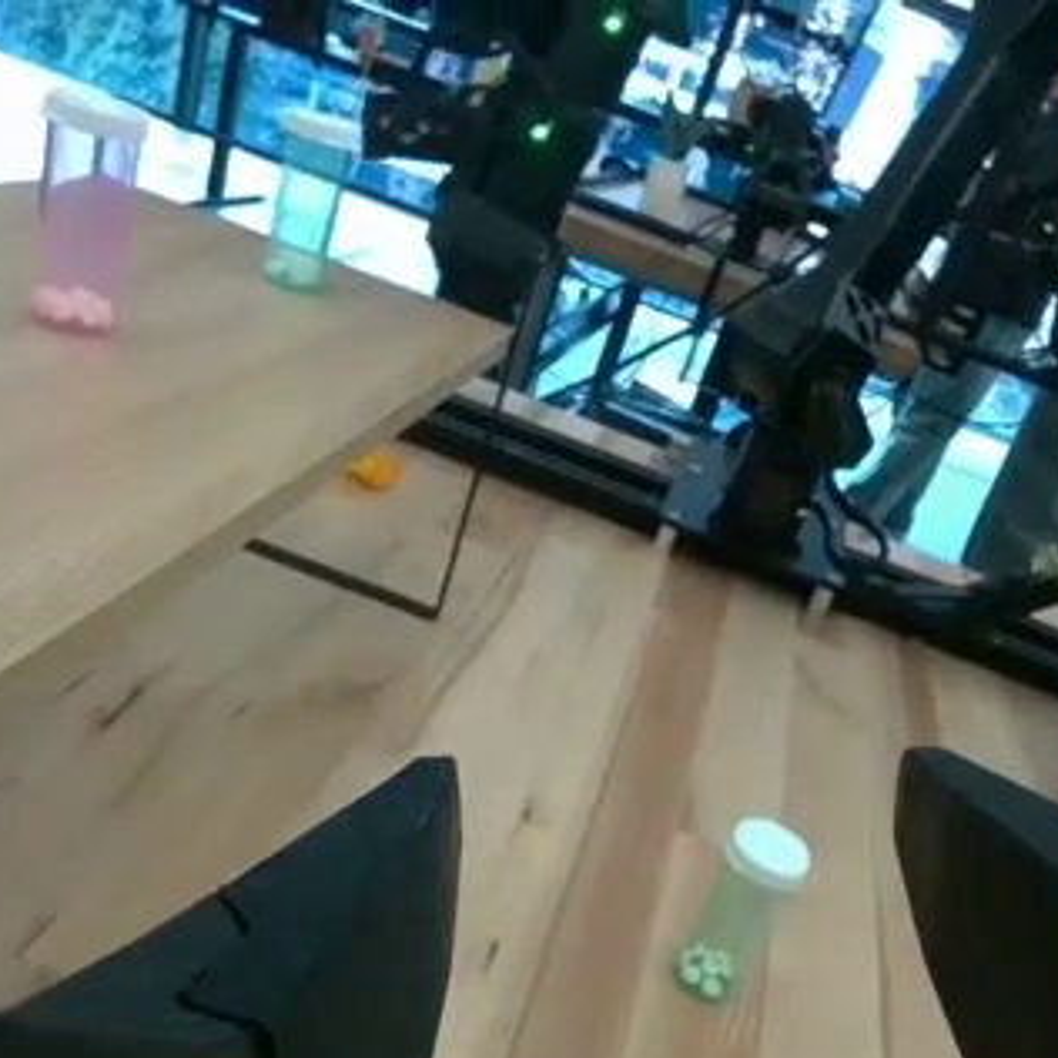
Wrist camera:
* **the pink white-capped bottle width, estimated:** 2.3 centimeters.
* **the pink white-capped bottle actual length:** 6.2 centimeters.
* **point-to-point distance the pink white-capped bottle at (92,128)–the white cap at (771,855):** 28.5 centimeters.
* **lens-to-pink white-capped bottle distance:** 27.7 centimeters.
